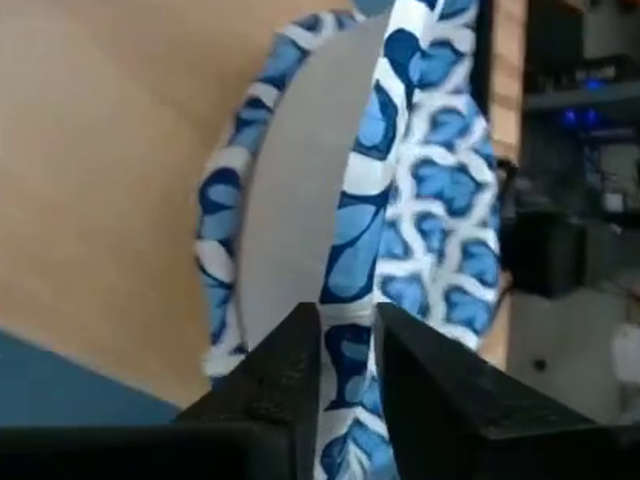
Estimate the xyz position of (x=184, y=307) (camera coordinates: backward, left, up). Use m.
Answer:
(-0.198, 0.054, -0.027)

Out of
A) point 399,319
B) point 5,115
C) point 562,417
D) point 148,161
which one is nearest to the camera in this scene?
point 562,417

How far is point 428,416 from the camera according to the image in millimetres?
72

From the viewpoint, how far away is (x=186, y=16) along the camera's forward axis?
181mm

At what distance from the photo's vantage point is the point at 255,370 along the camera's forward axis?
0.072 m

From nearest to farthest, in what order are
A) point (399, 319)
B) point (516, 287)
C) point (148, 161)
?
1. point (399, 319)
2. point (148, 161)
3. point (516, 287)

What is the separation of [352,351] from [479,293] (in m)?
0.130

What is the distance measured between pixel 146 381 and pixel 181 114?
0.104 meters

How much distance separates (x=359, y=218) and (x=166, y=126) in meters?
0.108

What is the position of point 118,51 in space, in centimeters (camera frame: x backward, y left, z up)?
(-16.6, 6.9, 6.4)

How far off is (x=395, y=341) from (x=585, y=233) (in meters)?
0.488

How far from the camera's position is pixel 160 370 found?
194mm

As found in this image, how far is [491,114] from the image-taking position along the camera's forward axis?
0.578m

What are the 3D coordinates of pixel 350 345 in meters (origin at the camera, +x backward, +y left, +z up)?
(-0.102, -0.006, -0.022)

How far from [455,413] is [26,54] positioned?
15.8 centimetres

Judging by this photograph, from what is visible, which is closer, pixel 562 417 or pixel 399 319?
pixel 562 417

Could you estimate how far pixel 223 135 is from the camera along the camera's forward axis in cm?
19.9

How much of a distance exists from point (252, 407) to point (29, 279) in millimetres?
128

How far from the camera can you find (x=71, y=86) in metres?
0.158

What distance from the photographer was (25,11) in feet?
0.479

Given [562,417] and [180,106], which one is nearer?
[562,417]

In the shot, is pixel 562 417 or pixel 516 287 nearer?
pixel 562 417

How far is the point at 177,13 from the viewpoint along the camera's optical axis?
0.179 metres
